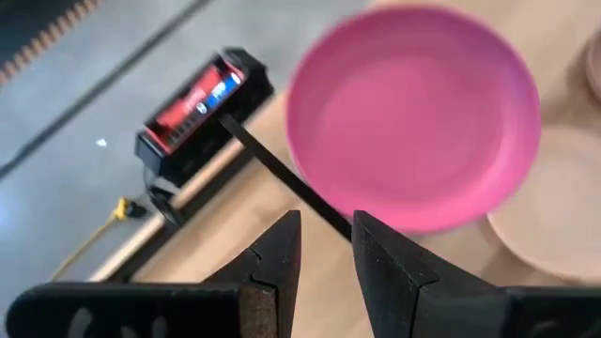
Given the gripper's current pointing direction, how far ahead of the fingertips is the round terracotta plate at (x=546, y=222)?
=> 23.7 centimetres
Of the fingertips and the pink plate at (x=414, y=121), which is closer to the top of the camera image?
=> The pink plate at (x=414, y=121)
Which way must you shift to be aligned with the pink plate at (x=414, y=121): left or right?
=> Right
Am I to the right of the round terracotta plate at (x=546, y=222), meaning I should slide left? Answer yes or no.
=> No
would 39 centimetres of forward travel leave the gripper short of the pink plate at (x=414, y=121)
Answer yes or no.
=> No
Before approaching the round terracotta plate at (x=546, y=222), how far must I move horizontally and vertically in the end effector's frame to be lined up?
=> 29.4 centimetres to the right; 13.2 centimetres down
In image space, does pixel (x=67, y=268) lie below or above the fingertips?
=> Below
